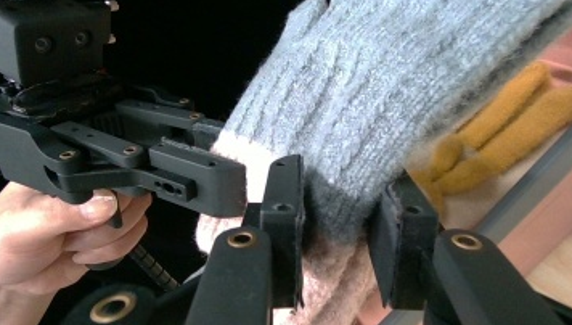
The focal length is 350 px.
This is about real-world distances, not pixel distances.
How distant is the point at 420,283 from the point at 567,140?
0.09 metres

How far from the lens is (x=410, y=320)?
0.441ft

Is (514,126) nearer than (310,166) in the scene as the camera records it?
No

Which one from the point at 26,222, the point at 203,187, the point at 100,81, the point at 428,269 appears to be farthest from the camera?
the point at 100,81

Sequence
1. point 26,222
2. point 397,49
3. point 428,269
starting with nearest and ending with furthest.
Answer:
point 428,269 → point 397,49 → point 26,222

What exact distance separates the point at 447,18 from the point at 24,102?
181 mm

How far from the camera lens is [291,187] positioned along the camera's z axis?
83 mm

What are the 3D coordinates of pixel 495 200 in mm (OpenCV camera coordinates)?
(115, 21, 186)

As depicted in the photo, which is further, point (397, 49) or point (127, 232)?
point (127, 232)

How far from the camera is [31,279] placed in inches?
7.91

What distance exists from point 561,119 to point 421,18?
5.63 inches

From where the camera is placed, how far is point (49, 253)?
0.623ft

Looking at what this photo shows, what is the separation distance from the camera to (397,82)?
0.09 metres

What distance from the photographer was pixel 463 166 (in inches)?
7.73

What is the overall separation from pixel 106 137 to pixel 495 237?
0.543 feet

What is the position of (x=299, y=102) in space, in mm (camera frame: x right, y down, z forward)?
(4, -19, 111)

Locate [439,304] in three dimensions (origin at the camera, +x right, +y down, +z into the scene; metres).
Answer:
(0.030, 0.027, 0.066)

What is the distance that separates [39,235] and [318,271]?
0.15 metres

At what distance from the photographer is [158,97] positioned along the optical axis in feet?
0.67

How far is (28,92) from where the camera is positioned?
16.5 centimetres

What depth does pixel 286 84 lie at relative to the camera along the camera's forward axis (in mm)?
114

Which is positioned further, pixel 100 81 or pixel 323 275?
pixel 100 81
